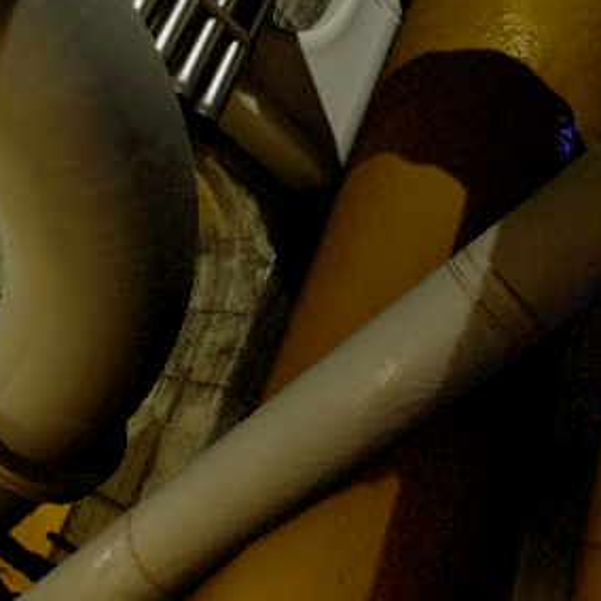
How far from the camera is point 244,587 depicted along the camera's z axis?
5.08 ft

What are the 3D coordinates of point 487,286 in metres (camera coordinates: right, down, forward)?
(0.36, -0.03, 1.35)

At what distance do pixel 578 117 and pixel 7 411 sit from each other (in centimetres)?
179

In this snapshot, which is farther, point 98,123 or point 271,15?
point 271,15

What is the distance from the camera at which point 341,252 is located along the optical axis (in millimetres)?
1871

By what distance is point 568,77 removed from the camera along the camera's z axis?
195 cm

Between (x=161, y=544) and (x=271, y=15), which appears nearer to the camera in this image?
(x=161, y=544)

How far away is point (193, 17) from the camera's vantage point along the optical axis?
192 cm

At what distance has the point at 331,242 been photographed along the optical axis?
194cm

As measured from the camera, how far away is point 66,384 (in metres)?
1.74

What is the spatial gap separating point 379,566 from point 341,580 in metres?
0.09

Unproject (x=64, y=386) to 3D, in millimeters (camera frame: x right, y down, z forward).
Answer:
(-618, 217, 1740)

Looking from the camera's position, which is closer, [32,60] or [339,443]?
[32,60]

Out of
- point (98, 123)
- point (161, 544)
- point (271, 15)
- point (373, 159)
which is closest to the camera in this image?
point (98, 123)

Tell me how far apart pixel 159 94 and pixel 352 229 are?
689mm

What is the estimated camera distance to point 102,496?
97.2 inches

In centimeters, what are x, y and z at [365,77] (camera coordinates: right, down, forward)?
(24, -86, 255)

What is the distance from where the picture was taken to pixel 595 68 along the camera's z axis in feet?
6.63

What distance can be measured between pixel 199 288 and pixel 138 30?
4.60 ft

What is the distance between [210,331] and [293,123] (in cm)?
82

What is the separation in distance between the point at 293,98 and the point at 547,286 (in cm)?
127

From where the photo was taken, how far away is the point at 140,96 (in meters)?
1.36

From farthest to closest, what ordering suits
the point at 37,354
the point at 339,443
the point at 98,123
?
the point at 37,354, the point at 339,443, the point at 98,123
